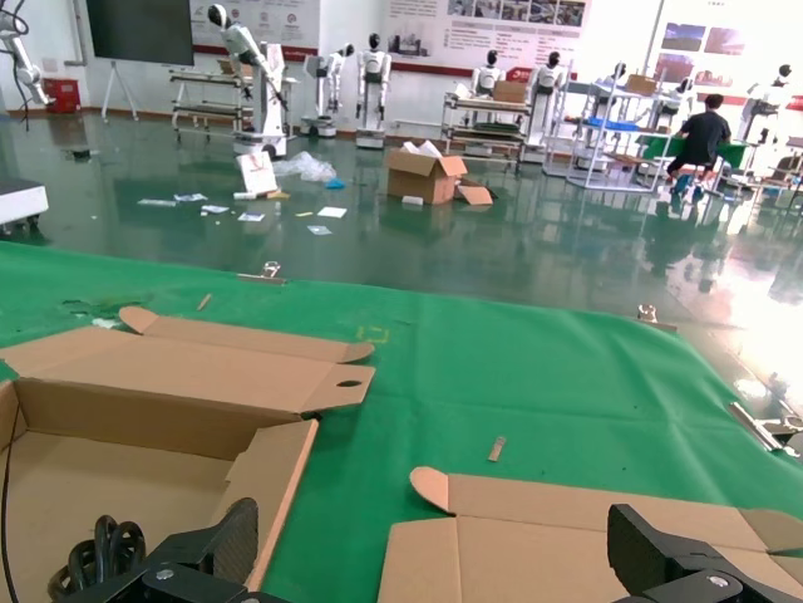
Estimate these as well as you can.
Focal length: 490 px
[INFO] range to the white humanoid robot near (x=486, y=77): 583.2 cm
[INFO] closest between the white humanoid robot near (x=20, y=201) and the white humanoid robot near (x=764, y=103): the white humanoid robot near (x=20, y=201)
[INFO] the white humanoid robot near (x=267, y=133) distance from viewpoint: 525.3 cm
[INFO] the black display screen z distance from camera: 579.2 cm
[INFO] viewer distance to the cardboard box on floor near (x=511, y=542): 34.8 cm
